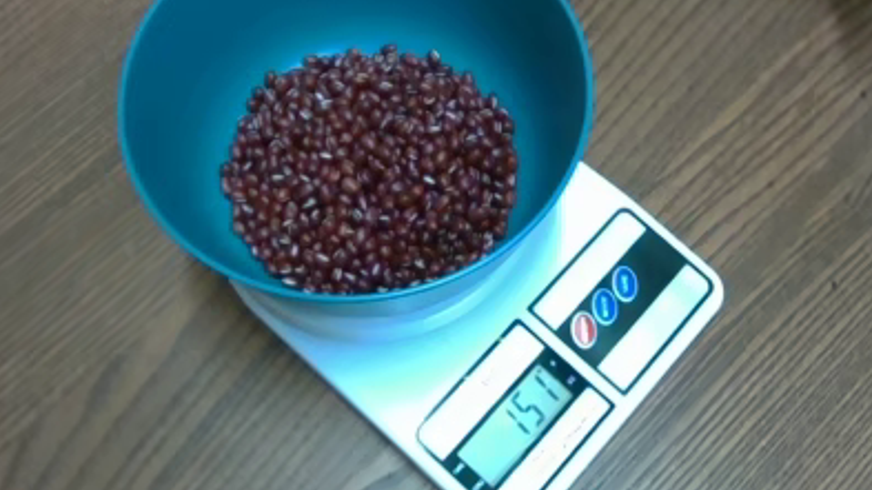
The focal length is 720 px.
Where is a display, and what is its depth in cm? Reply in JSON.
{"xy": [520, 420], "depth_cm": 30.1}
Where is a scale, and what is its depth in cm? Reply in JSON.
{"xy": [500, 378], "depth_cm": 30.4}
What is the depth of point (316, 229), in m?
0.287
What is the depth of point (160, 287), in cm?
34.1
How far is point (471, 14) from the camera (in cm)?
30.5
